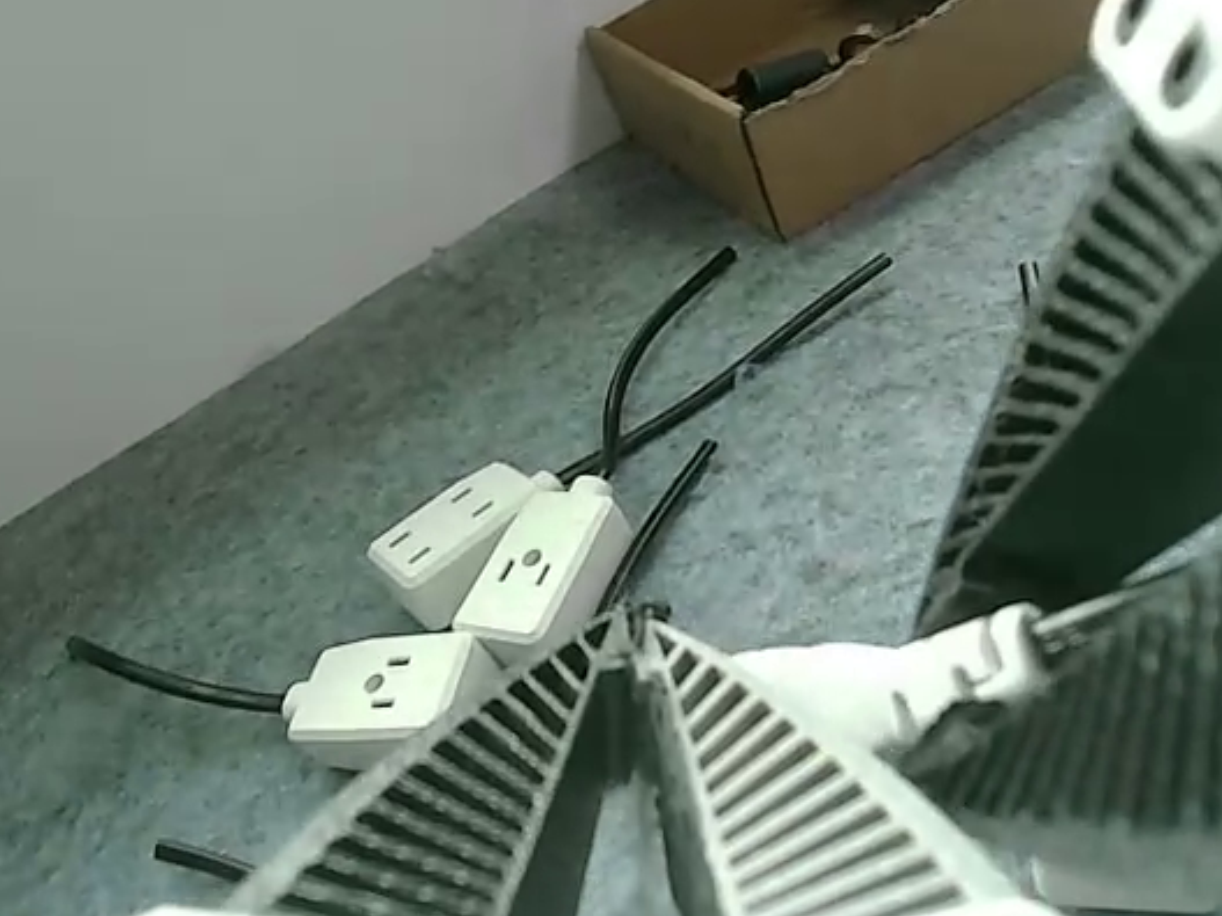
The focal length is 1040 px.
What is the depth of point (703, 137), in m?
0.386
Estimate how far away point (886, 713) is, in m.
0.098
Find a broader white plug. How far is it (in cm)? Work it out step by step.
Pixel: (372, 692)
Edges: (293, 742), (464, 634)
Size in pixels = sqrt((464 - 293)**2 + (742 - 634)**2) = 202 px
Actual size ~ 5.0 cm
Depth = focal length * actual size / size in pixels = 1040 * 5.0 / 202 = 25.7 cm
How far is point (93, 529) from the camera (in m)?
0.403
